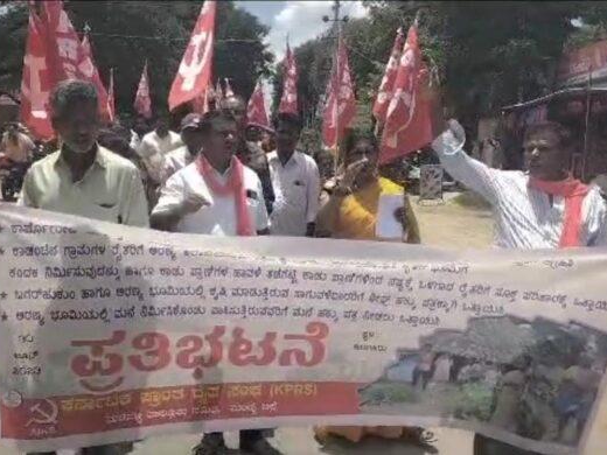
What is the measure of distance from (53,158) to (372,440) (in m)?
2.05

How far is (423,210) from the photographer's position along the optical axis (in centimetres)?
1906

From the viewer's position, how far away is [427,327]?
3116 millimetres

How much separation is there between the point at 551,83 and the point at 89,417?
11.9ft

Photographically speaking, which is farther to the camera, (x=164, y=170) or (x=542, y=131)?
(x=164, y=170)

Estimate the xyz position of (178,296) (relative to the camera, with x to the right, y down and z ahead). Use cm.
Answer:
(-44, 25, 299)

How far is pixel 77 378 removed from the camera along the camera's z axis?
2.91 m

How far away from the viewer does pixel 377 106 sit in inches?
196

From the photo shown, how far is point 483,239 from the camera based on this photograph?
13.6m

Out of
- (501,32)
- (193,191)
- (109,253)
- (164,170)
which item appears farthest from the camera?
(164,170)

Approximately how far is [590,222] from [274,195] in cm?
240

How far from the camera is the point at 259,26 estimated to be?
2.29m

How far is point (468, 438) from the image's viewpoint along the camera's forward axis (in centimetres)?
434

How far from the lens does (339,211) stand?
3969 mm

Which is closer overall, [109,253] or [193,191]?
[109,253]

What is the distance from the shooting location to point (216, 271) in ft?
9.92

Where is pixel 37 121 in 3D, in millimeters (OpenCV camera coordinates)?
(-1111, -442, 3506)

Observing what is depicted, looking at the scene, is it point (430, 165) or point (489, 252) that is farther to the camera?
point (430, 165)

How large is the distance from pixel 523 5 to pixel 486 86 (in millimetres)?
1095

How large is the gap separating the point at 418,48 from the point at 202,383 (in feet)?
6.04

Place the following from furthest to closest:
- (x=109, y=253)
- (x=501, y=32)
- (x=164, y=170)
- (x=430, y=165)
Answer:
(x=430, y=165) > (x=164, y=170) > (x=109, y=253) > (x=501, y=32)

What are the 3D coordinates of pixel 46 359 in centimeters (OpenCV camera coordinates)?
(-88, 45, 287)

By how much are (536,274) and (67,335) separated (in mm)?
1665
